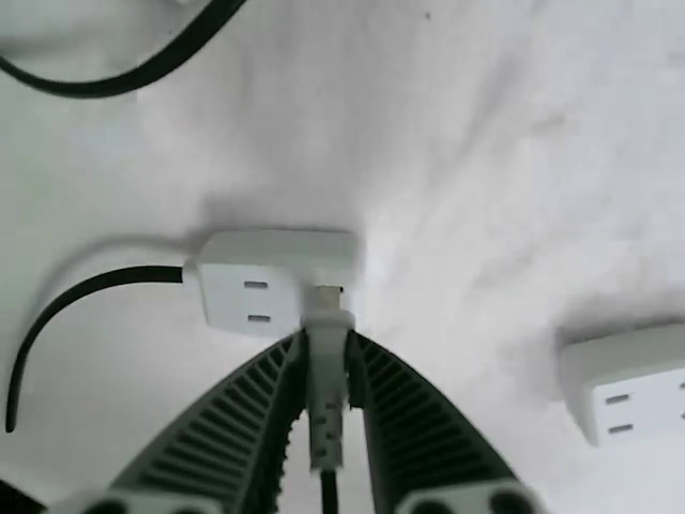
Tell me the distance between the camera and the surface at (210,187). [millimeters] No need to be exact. Depth: 152 millimetres.
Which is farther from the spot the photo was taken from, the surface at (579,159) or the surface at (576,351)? The surface at (576,351) sits farther back.
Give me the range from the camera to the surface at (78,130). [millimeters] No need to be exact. 147 millimetres.
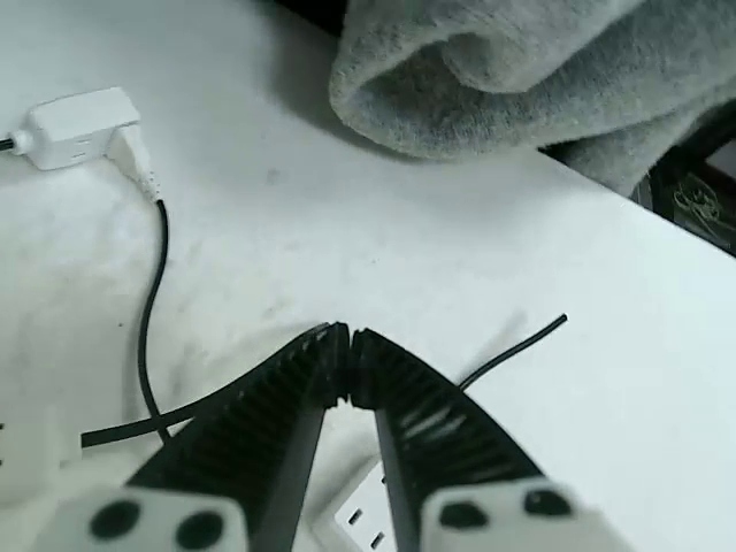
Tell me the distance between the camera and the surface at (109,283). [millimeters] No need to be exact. Depth: 249 millimetres.
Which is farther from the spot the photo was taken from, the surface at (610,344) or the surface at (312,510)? The surface at (610,344) sits farther back.
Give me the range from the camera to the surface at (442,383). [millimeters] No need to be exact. 112 millimetres.
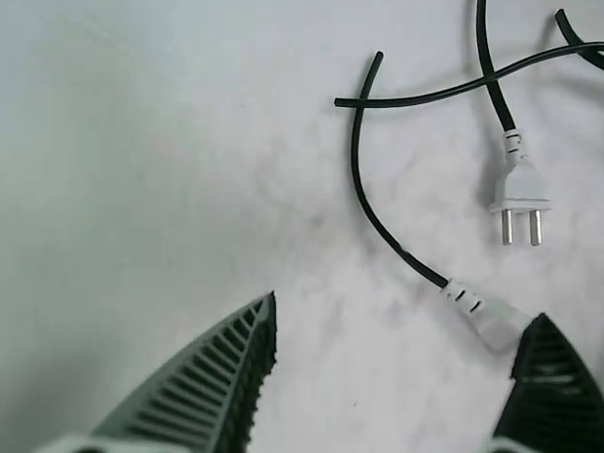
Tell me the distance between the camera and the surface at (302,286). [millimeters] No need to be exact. Depth: 180 millimetres.
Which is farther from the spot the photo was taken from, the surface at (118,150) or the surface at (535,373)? The surface at (118,150) sits farther back.
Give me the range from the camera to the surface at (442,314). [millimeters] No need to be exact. 182 millimetres.
